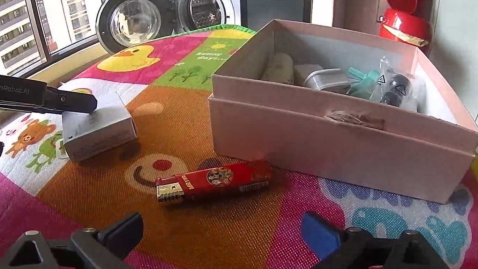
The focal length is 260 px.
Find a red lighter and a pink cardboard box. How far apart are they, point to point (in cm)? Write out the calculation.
Red lighter: pixel (245, 176), depth ≈ 17.6 cm
Pink cardboard box: pixel (418, 155), depth ≈ 13.5 cm
Difference in the image plane ≈ 11.4 cm
Depth difference = 17.6 - 13.5 = 4.1 cm
Total distance = √(difference in the image plane² + depth difference²) = √(11.4² + 4.1²) = 12.1 cm
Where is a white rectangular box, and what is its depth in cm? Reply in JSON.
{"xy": [88, 135], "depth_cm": 20.3}
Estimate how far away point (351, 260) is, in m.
0.068
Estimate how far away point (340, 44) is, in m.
0.281
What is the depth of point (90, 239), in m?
0.079
